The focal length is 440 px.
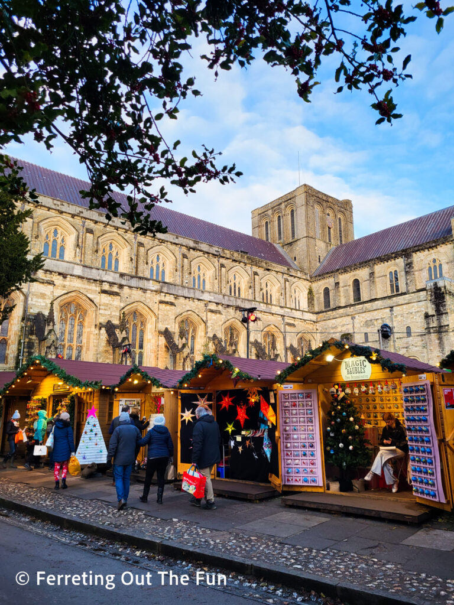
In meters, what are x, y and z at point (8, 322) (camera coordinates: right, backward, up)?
(-11.09, -22.39, -1.04)

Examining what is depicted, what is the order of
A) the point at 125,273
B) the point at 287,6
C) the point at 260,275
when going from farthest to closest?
the point at 260,275
the point at 125,273
the point at 287,6

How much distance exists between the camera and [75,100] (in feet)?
15.4

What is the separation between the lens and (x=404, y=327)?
3148cm

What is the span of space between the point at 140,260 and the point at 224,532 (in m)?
23.8

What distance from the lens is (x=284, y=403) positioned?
9344 millimetres

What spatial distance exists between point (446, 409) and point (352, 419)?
212 cm

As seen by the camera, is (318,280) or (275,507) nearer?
(275,507)

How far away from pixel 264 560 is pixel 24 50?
17.7ft

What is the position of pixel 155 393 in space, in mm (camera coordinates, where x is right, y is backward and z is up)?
(-2039, -12617, -2597)

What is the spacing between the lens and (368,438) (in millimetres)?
10133

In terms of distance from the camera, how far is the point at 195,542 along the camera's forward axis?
18.9ft

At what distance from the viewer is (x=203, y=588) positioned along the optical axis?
4523 mm

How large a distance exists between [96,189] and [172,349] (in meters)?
22.5

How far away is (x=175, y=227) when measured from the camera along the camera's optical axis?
33625 millimetres

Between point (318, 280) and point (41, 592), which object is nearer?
point (41, 592)

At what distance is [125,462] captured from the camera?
25.8ft

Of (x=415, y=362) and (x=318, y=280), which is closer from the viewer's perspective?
(x=415, y=362)

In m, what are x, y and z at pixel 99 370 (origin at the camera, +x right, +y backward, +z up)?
(-4.14, -14.26, -2.19)

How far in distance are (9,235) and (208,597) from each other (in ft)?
43.5

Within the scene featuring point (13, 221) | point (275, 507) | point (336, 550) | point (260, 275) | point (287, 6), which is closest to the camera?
point (287, 6)

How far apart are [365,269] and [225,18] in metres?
33.2

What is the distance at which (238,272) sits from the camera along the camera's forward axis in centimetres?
3456
